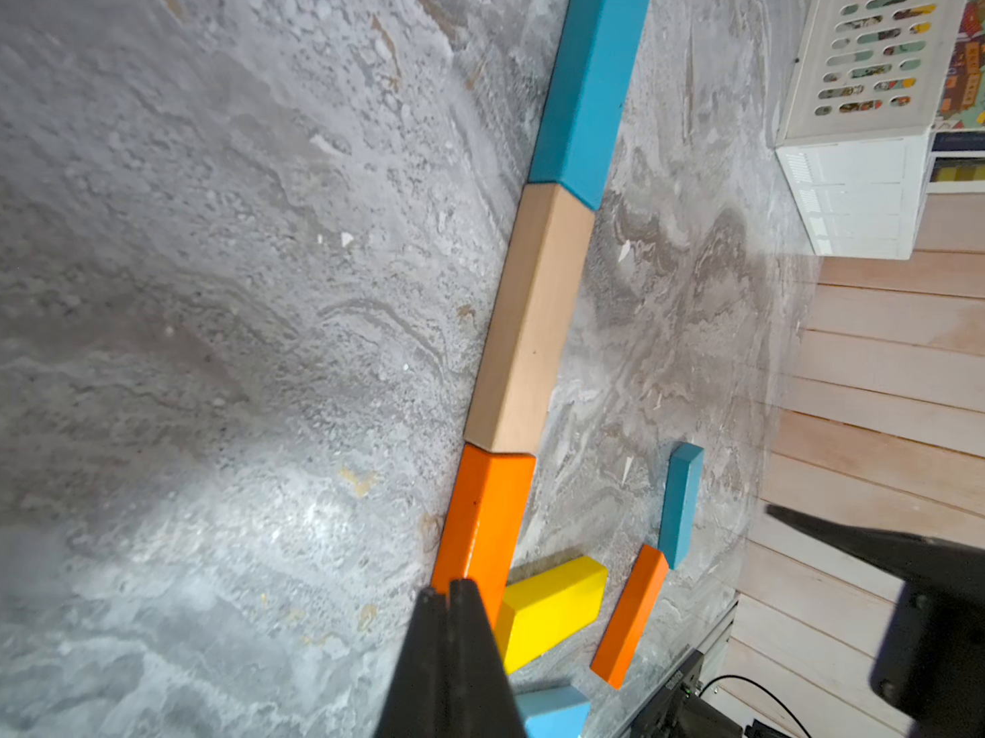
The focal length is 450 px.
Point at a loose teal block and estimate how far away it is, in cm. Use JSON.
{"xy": [681, 505], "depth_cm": 33.5}
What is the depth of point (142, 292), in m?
0.089
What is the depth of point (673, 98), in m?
0.231
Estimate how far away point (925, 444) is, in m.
0.588
